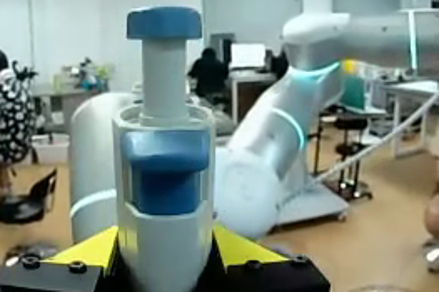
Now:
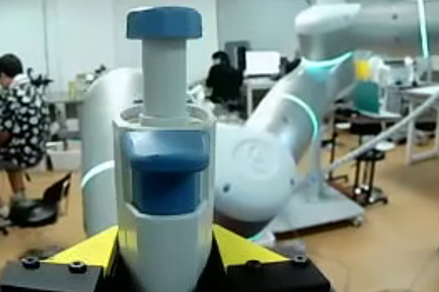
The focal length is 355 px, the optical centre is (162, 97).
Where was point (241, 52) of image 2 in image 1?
[226, 45]
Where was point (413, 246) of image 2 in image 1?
[397, 241]
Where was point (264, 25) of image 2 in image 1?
[250, 18]
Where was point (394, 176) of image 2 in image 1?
[379, 171]
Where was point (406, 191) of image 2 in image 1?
[391, 186]
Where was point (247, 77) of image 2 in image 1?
[233, 70]
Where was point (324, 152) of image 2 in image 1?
[310, 146]
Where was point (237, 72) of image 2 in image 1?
[223, 65]
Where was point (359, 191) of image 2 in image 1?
[344, 185]
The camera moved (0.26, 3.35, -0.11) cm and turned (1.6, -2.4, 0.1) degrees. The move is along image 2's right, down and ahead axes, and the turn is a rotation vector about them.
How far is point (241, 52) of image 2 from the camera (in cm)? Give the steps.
Match in image 1: (226, 45)
Lens distortion: small
Corrected for the turn = (226, 45) rotated by (-1.6, 2.4, -0.1) degrees = (241, 55)
Shift in y = 55 - 52 = 3 px, too small to triangulate
Estimated depth ≈ 527.7 cm
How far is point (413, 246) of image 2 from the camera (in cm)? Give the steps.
Match in image 1: (397, 241)
Lens distortion: too large to triangulate
Estimated depth ≈ 169.4 cm
